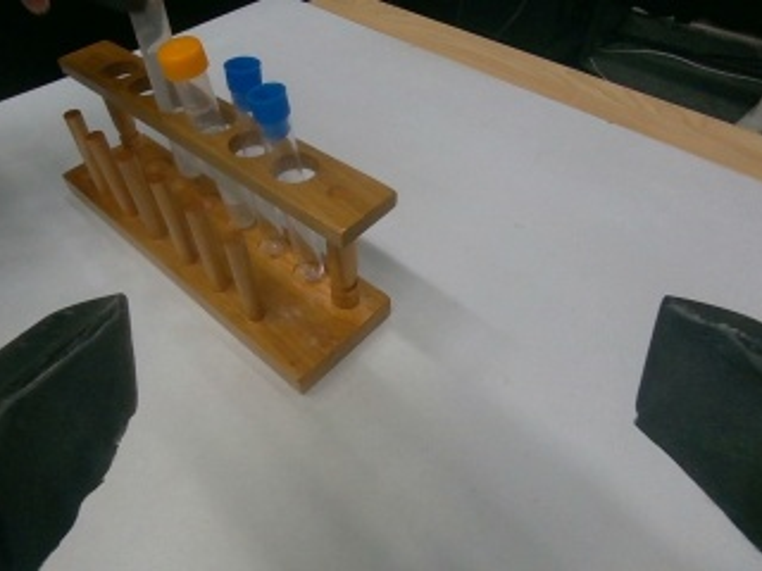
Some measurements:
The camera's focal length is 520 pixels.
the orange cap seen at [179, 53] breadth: 2.0 cm
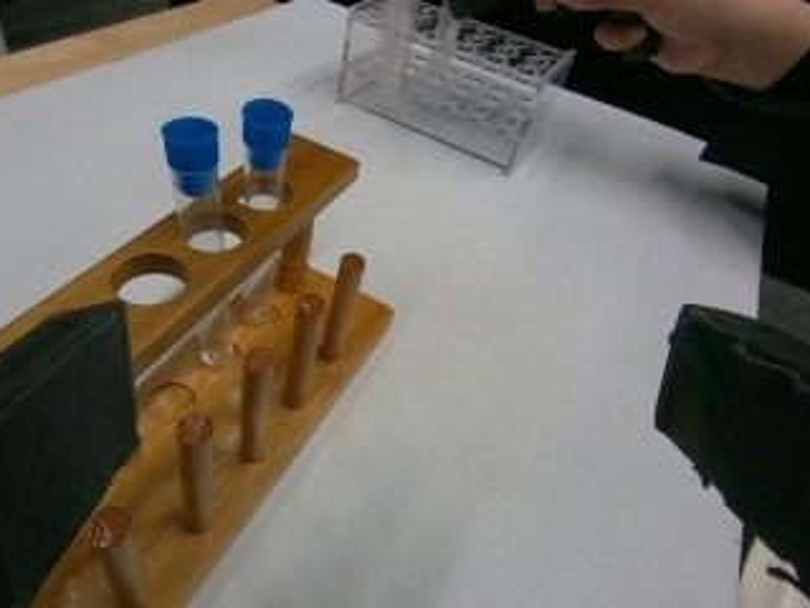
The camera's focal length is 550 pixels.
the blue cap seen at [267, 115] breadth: 1.4 cm
